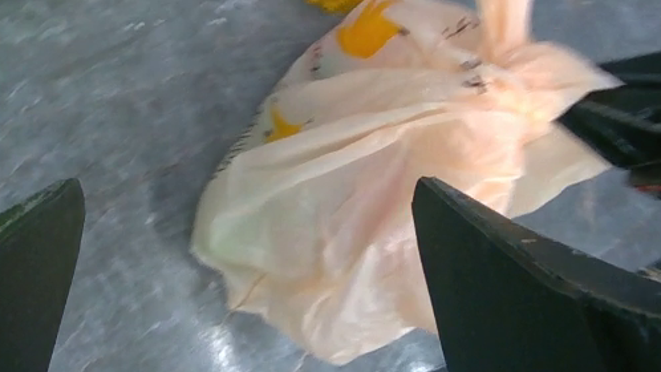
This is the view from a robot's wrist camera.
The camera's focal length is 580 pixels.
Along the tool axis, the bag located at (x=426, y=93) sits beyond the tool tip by 0.098 m.
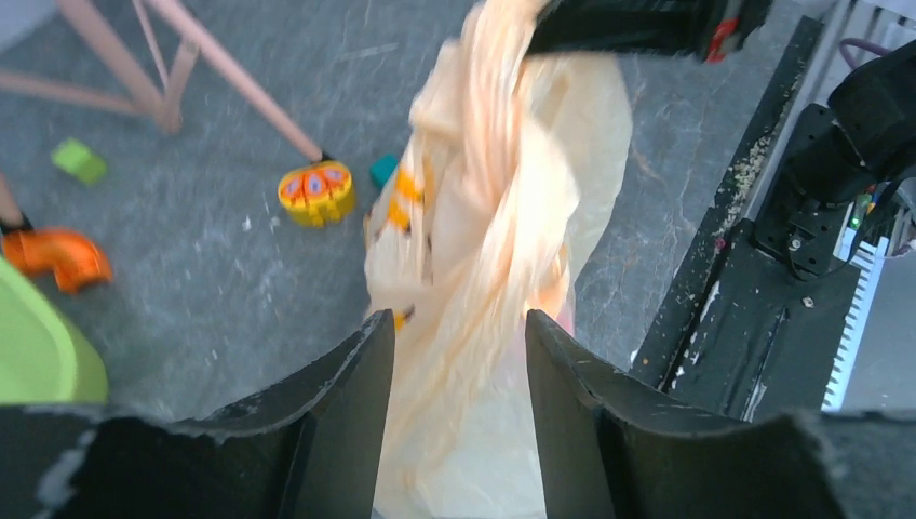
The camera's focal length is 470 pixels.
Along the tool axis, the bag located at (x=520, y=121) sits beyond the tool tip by 0.087 m.
